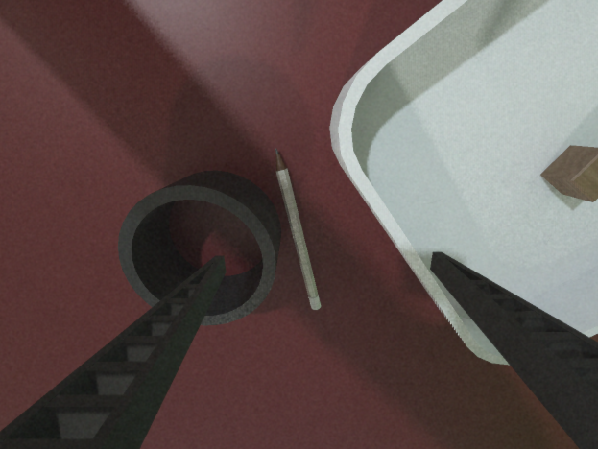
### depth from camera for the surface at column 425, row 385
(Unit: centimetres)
Roughly 25.7 cm

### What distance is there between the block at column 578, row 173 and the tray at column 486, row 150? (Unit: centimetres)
Roughly 4.9 cm

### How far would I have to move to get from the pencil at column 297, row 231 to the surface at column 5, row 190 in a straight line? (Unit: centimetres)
Roughly 21.0 cm

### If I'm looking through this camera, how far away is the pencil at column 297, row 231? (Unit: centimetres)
Roughly 19.5 cm

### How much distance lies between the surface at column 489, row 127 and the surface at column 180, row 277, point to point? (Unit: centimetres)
Roughly 23.0 cm

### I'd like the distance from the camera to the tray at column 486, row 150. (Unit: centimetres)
Roughly 17.9 cm

